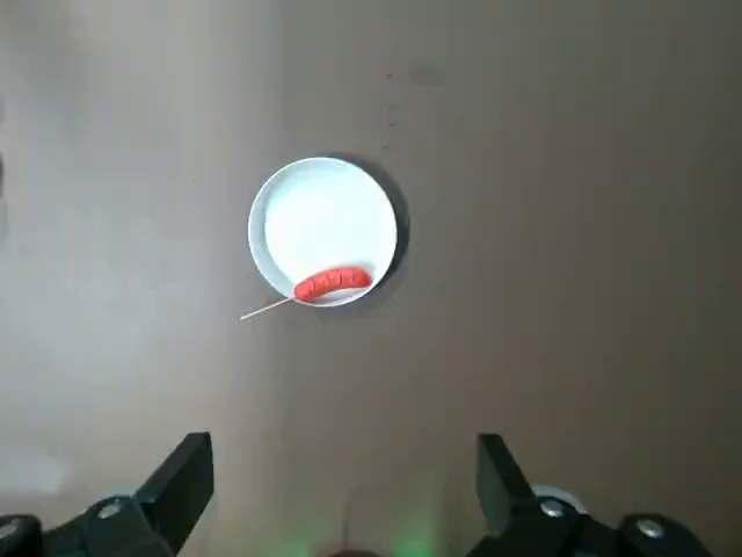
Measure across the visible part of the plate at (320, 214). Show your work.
True span ≈ 18.6 cm
Opposite edges: (322, 158), (322, 306)
Apparent span = 306 - 158 = 148 px
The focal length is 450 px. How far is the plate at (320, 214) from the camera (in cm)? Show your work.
Depth = focal length · true span / apparent span = 450 · 18.6 / 148 = 56.6 cm
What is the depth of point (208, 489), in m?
0.133
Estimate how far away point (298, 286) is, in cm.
57.1
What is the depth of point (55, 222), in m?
0.593
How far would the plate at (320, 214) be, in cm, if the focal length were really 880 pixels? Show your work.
Depth = focal length · true span / apparent span = 880 · 18.6 / 148 = 110.6 cm
